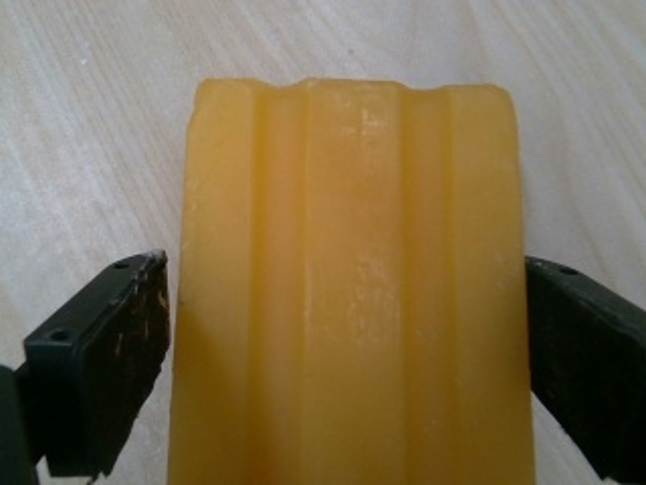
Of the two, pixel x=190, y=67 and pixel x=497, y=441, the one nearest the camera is pixel x=497, y=441.
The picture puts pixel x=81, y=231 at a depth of 4.6 in.
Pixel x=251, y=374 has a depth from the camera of 3.5 in.
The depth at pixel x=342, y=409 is 3.5 in.
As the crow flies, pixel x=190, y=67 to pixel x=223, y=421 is 3.8 in.
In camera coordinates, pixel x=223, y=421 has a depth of 3.5 in.
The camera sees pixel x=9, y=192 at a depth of 4.6 in.
